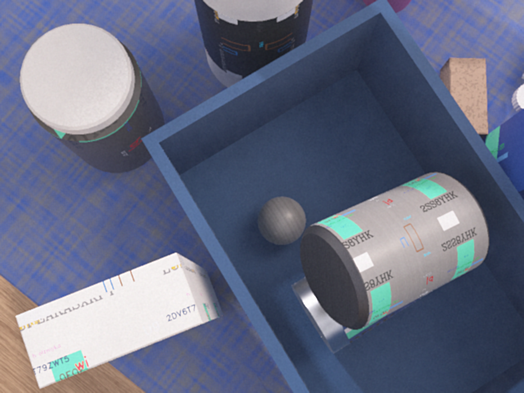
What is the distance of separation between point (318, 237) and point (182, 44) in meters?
0.260

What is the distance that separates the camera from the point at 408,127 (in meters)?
0.539

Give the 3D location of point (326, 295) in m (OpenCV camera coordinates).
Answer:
(0.043, 0.066, 0.435)

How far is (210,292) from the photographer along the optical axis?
49.2 centimetres

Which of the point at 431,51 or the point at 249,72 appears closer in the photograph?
the point at 249,72

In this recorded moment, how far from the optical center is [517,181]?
18.12 inches

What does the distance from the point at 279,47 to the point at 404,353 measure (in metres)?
0.268

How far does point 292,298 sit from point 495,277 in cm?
17.2

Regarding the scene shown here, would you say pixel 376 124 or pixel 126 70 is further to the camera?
pixel 376 124

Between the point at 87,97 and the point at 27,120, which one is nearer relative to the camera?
the point at 87,97

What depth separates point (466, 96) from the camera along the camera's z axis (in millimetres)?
545

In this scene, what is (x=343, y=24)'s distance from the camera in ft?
1.513

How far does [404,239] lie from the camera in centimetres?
40.7

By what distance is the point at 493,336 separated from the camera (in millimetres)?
541

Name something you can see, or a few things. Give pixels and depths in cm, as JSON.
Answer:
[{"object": "jar", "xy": [91, 96], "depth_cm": 43.4}, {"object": "box", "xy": [117, 318], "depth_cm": 35.0}]

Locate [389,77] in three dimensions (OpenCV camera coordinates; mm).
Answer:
(101, -95, 516)

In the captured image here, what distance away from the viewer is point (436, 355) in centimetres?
53.9

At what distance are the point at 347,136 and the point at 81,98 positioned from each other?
0.780 feet
